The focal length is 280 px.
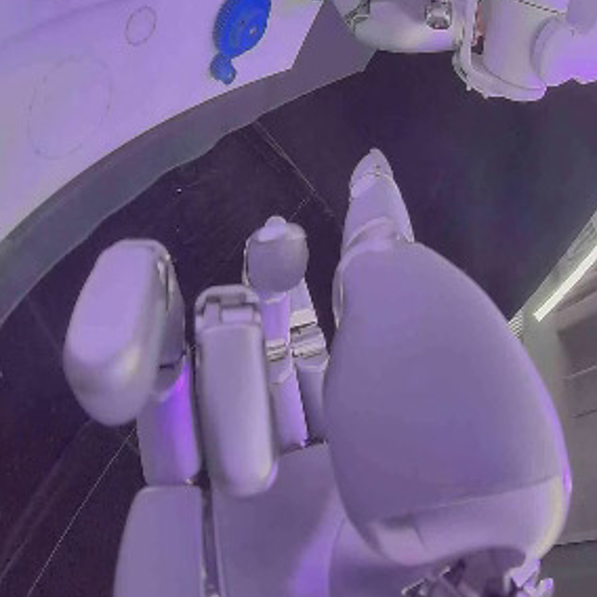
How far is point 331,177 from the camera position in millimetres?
1001

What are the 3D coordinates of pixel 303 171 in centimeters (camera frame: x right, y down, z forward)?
(1.2, -37.5, 100.8)

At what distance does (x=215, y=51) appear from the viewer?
0.22m

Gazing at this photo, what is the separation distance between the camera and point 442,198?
0.94 m

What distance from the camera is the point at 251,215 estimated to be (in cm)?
90.1

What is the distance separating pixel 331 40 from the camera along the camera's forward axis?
39.6 centimetres

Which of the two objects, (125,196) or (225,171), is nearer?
(125,196)

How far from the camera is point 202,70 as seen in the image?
0.749 ft

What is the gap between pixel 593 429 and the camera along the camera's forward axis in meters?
1.64

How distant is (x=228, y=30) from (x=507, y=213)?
1126mm

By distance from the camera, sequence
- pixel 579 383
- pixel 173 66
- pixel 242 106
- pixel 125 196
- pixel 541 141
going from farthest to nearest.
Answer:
pixel 579 383, pixel 541 141, pixel 242 106, pixel 125 196, pixel 173 66

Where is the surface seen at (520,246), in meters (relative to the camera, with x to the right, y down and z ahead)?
(0.913, -0.163, 0.924)

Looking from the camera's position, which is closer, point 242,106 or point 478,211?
point 242,106

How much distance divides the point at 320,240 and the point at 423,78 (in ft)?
1.94

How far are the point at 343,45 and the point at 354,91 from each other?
44.9cm

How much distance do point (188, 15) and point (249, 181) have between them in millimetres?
745

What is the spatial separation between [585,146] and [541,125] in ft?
0.83

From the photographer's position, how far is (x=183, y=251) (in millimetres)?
795

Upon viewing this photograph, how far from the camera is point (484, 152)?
82.2cm

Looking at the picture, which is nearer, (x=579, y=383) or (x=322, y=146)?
(x=322, y=146)

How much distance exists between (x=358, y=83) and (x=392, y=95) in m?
0.12

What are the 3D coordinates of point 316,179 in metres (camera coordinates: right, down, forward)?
(0.060, -0.352, 1.014)

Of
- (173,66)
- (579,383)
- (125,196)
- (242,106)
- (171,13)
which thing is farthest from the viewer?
(579,383)
